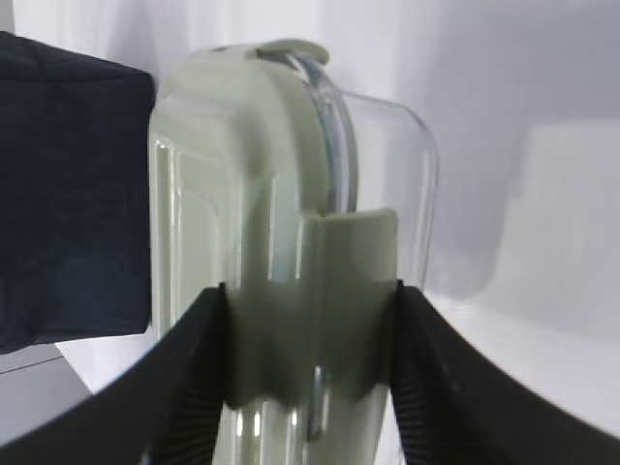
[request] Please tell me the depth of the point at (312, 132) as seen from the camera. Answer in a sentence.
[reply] The scene depth at the point at (312, 132) is 9.9 centimeters.
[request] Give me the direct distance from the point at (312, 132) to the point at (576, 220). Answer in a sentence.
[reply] Taking depth into account, the point at (312, 132) and the point at (576, 220) are 11.5 centimeters apart.
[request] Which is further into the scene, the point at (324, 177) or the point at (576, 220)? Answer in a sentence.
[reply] Of the point at (324, 177) and the point at (576, 220), the one with the larger depth is the point at (576, 220).
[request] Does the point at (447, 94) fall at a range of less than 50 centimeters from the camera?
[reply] Yes
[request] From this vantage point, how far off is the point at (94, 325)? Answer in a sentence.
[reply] The distance between the lens and the point at (94, 325) is 41.0 centimeters.
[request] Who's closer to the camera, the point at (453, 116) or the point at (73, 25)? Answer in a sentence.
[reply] Of the point at (453, 116) and the point at (73, 25), nearest the camera position is the point at (453, 116).
